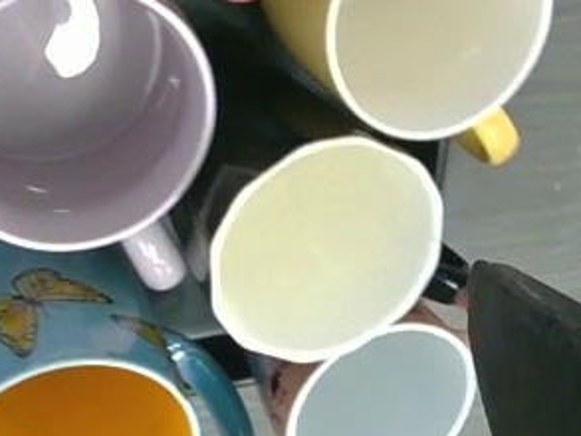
The additional distance from the camera to the spot at column 570, row 153, beyond the spot at column 387, row 391, is 0.109m.
Looking through the camera, the spot at column 207, row 320 is about 0.421m away.
The distance between the camera and the spot at column 538, row 28 comes out to 0.287m.
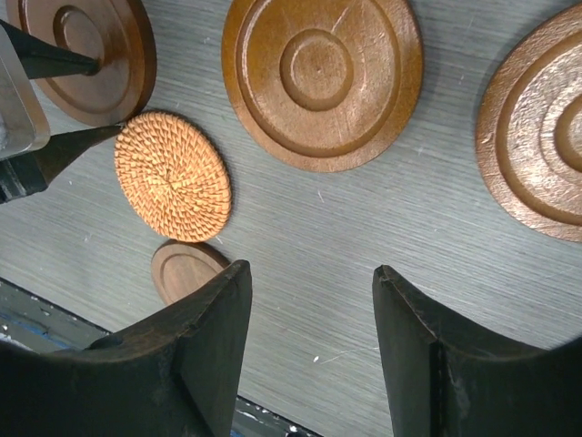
The additional distance from the camera to the spot at column 125, row 128, beyond the spot at column 194, row 323, is 0.193m.
Looking through the camera, the spot at column 155, row 266 is about 0.337m away.
The distance between the camera and the spot at column 341, row 94 comes out to 0.206m.
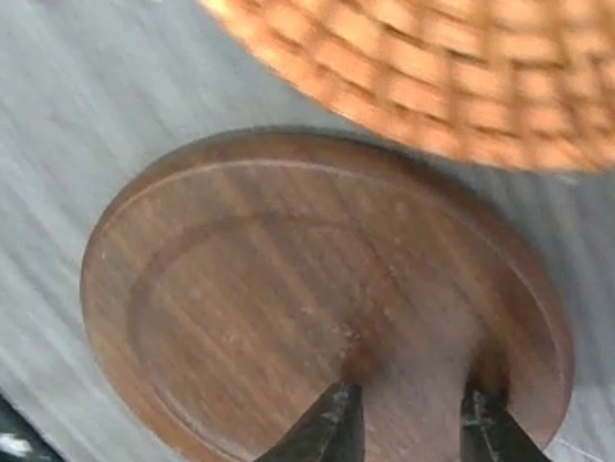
Looking through the camera, the spot at column 547, row 199 is about 0.123m away.
The distance between the camera and the spot at column 349, row 55 comes out to 0.113m.
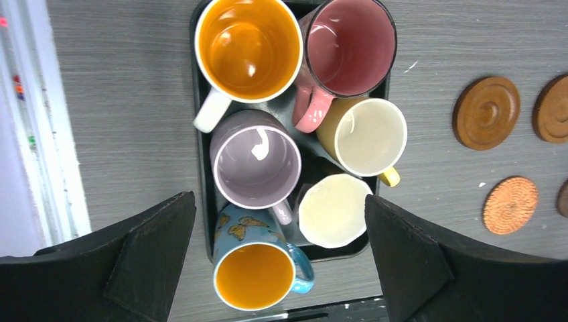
Looking through the camera, the spot at column 190, row 189 is about 0.379m away.
The distance between the camera and the spot at column 378, row 239 comes out to 0.127m.
